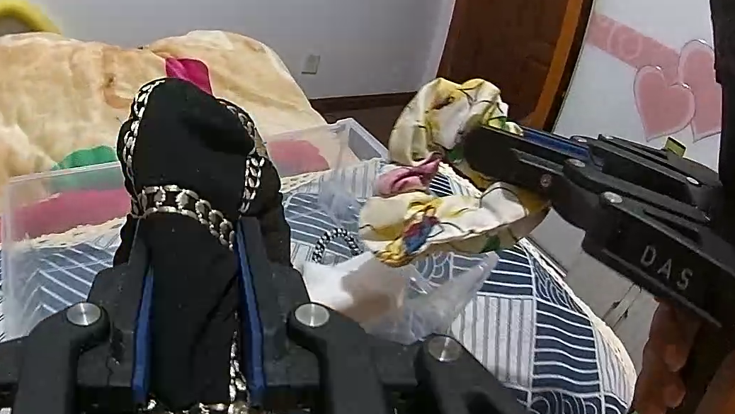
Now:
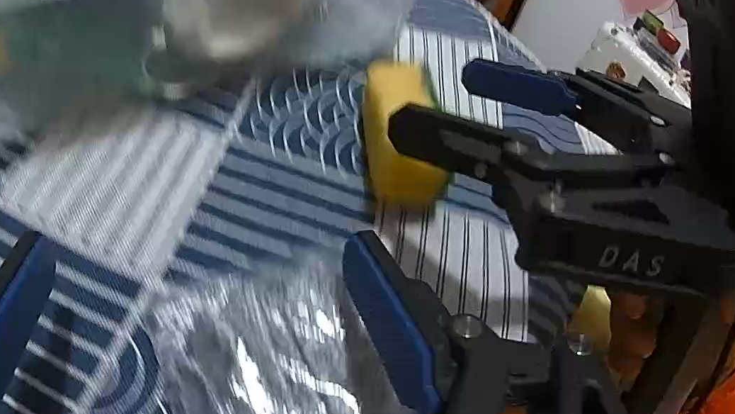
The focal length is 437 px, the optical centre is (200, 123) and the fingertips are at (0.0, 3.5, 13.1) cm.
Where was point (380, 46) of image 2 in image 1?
[441, 323]
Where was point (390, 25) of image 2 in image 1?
[451, 311]
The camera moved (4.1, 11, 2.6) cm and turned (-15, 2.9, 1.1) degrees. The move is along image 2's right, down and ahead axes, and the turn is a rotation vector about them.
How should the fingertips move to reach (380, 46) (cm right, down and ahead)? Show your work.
Same point in image 1: (441, 323)
Lens distortion: too large to triangulate
Depth ≈ 24.0 cm
Right of the camera ≈ 10.6 cm
Down from the camera ≈ -4.5 cm
From the fingertips = (right, down, depth) − fingertips = (10.6, -4.5, 24.0) − (0.0, 3.5, 13.1) = (10.6, -8.0, 10.9) cm
Is that point where the fingertips would close? no
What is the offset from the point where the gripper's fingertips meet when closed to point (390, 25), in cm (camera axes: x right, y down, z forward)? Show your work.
Same point in image 1: (451, 311)
Lens distortion: too large to triangulate
Depth ≈ 22.8 cm
Right of the camera ≈ 10.8 cm
Down from the camera ≈ -5.6 cm
From the fingertips = (right, down, depth) − fingertips = (10.8, -5.6, 22.8) − (0.0, 3.5, 13.1) = (10.8, -9.1, 9.7) cm
Is that point where the fingertips would close? no
